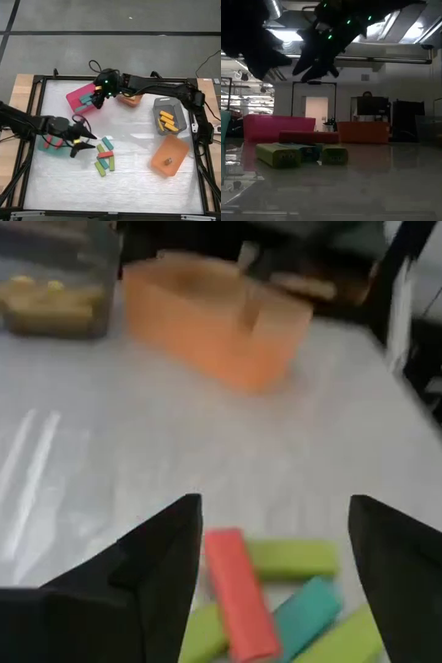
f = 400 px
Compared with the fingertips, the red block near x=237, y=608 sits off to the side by 0.5 centimetres left.
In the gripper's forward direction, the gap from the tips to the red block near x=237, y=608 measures 7.4 centimetres.
